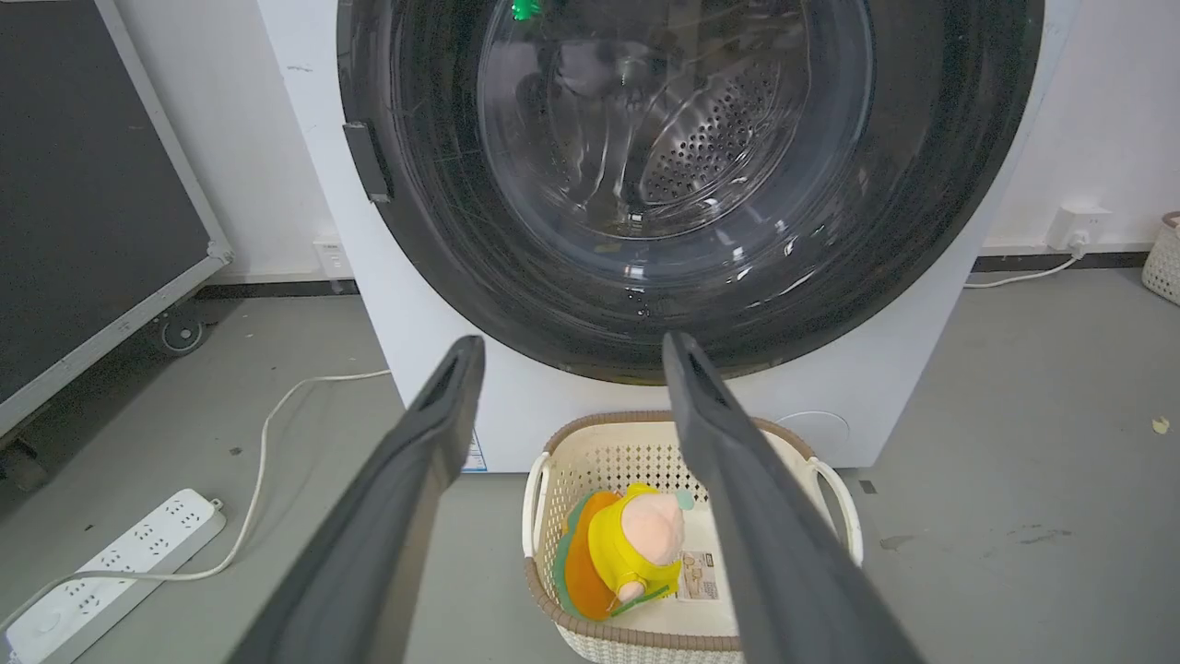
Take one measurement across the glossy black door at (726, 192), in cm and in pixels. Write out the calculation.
True size ≈ 48.6 cm
Endpoints: (366, 192), (994, 192)
Size in pixels = 994 - 366 = 628 px
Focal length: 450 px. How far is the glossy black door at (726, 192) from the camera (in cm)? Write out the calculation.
Depth = focal length · true size / size in pixels = 450 · 48.6 / 628 = 34.8 cm
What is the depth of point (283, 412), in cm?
81.4
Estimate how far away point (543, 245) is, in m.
0.43
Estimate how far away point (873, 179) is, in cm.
34.6
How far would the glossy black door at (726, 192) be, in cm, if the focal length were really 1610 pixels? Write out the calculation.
Depth = focal length · true size / size in pixels = 1610 · 48.6 / 628 = 124.6 cm
